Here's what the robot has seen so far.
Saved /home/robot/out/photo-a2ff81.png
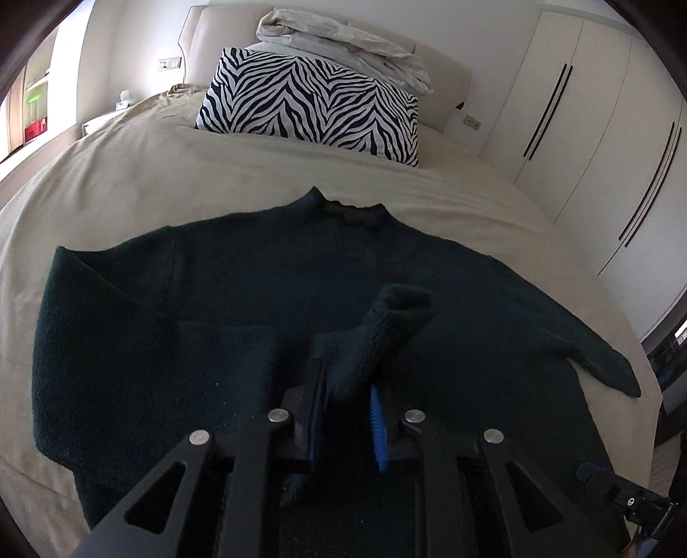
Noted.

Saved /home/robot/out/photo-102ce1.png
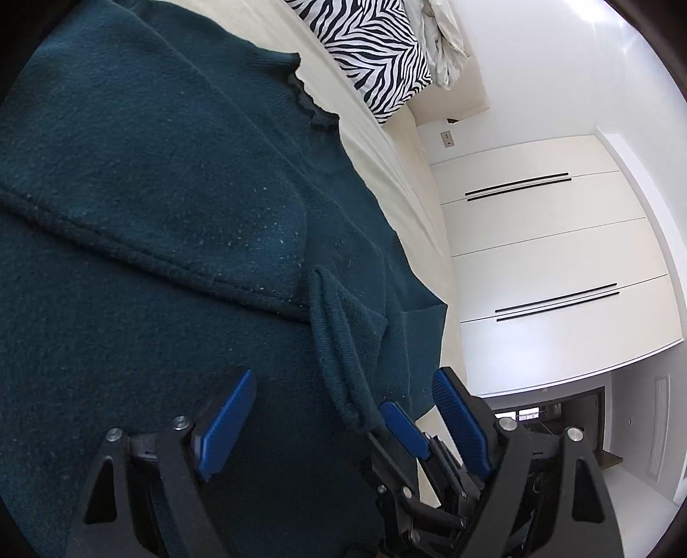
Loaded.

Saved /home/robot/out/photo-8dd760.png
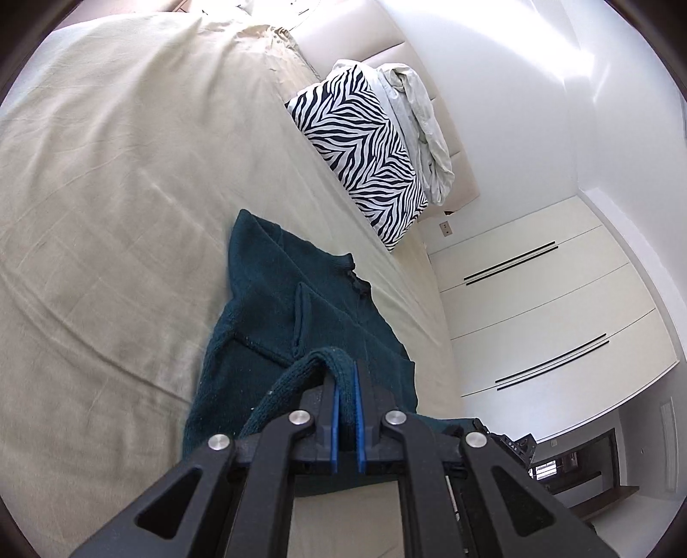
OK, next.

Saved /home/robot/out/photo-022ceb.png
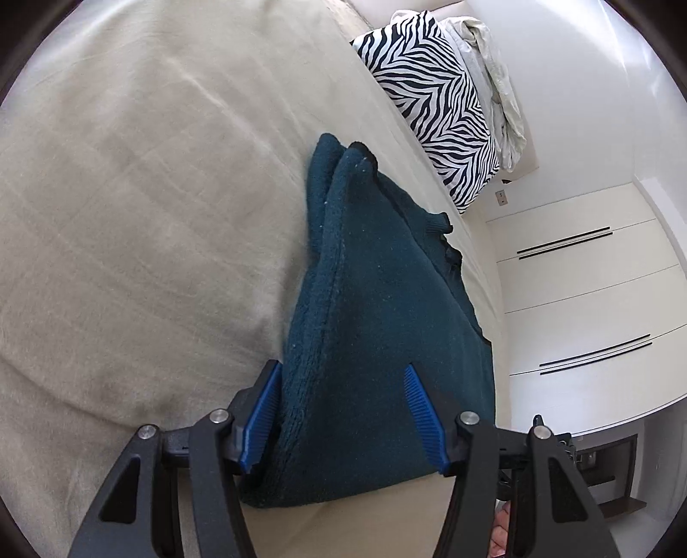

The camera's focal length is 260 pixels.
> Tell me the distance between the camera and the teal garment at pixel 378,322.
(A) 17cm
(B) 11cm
(A)
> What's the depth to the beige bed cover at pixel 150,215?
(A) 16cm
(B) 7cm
(B)
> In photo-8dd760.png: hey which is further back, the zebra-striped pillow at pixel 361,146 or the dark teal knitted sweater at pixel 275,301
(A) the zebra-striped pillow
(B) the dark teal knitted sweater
(A)
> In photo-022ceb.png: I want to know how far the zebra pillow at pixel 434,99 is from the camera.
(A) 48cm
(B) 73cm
(A)
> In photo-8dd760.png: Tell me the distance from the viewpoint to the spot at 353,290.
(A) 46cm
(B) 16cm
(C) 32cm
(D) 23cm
(A)
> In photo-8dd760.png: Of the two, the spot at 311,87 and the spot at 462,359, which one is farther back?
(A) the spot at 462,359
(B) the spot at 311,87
(A)
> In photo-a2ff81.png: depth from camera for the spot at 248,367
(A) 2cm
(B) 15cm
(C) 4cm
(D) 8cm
(B)
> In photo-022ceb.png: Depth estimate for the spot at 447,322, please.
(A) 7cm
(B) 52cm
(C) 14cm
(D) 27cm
(D)
